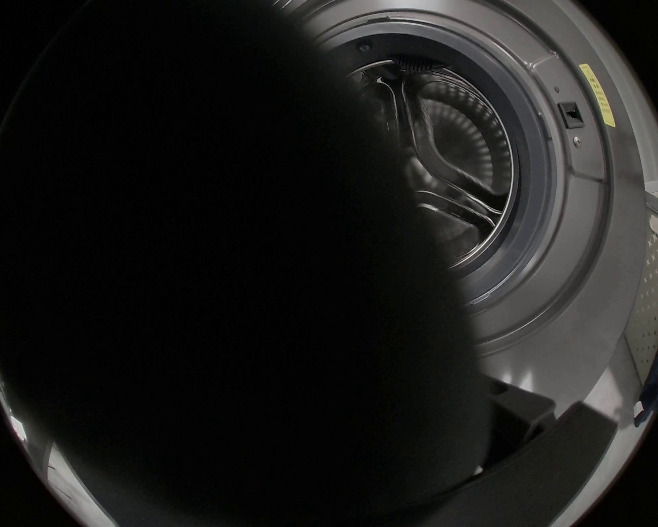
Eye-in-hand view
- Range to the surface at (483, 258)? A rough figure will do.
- 16 centimetres
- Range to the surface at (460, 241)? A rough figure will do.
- 36 centimetres
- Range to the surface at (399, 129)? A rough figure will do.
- 33 centimetres
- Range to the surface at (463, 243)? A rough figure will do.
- 36 centimetres
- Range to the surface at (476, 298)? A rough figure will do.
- 14 centimetres
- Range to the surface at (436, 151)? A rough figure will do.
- 31 centimetres
